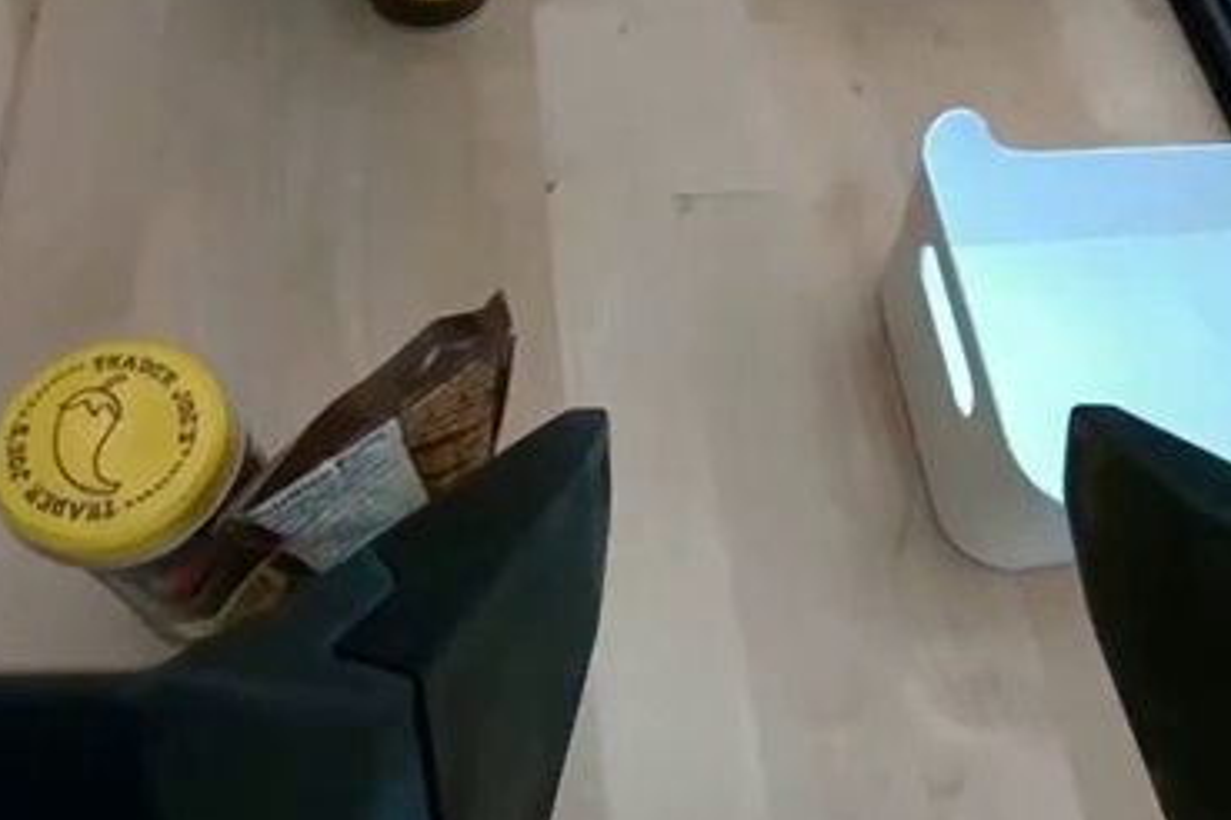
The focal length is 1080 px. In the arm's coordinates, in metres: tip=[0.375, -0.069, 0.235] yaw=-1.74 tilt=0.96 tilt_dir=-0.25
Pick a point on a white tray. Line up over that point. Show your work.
White tray: at (1225, 341)
Going straight down, the gripper lands at: (668, 798)
Offset right in the picture ≈ 0.208 m
Offset up in the picture ≈ 0.160 m
Picture right, in the arm's axes = (cos(yaw), sin(yaw)) = (cos(-1.74), sin(-1.74)) = (-0.168, -0.986)
Picture up, in the arm's axes = (-sin(yaw), cos(yaw)) = (0.986, -0.168)
Move = offset right × picture right + offset up × picture up = 0.208 × (-0.168, -0.986) + 0.160 × (0.986, -0.168) = (0.123, -0.232) m
Goal = tip + move = (0.375, -0.069) + (0.123, -0.232) = (0.498, -0.301) m
Length of the move = √(0.123² + (-0.232)²) = 0.263 m
Lined up to begin with (within 0.02 m)? 0.263 ≥ 0.02, so no
